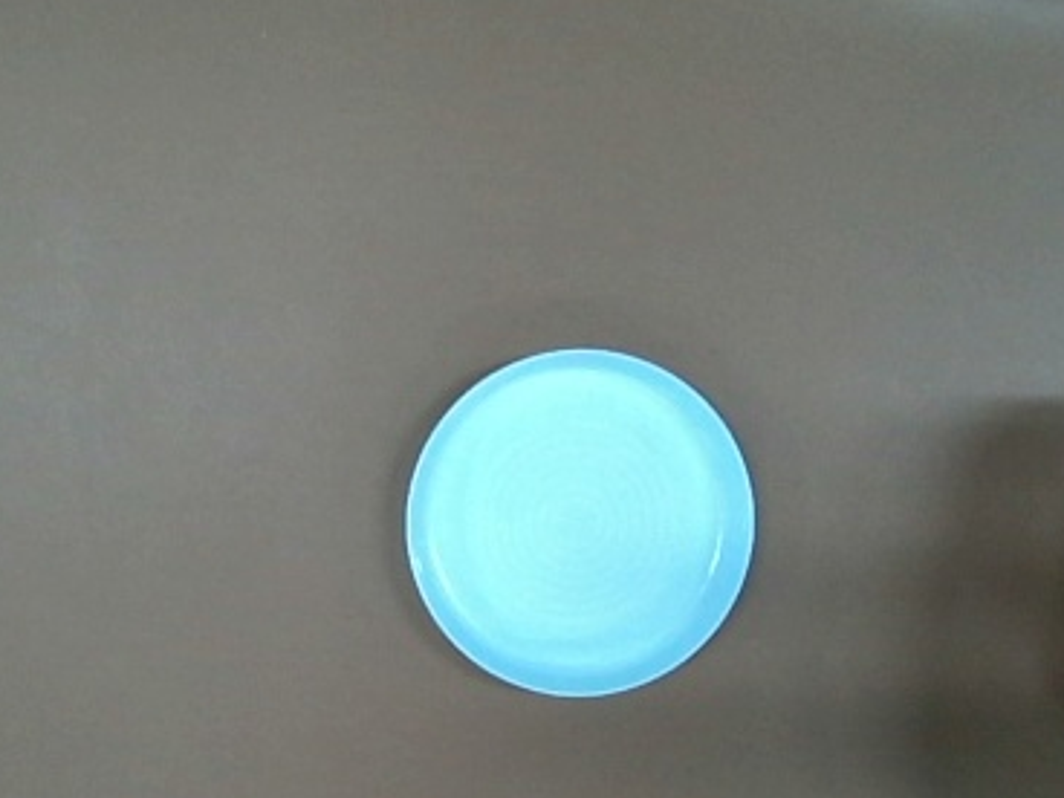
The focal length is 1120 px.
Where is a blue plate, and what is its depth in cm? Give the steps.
Position in the image: (579, 518)
Edges: (406, 524), (756, 524)
Size in pixels = 756 - 406 = 350 px
Real size: about 18.9 cm
Depth = focal length * real size / size in pixels = 1120 * 18.9 / 350 = 60.5 cm
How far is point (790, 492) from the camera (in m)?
0.618
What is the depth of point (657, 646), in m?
0.616
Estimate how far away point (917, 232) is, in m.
0.609
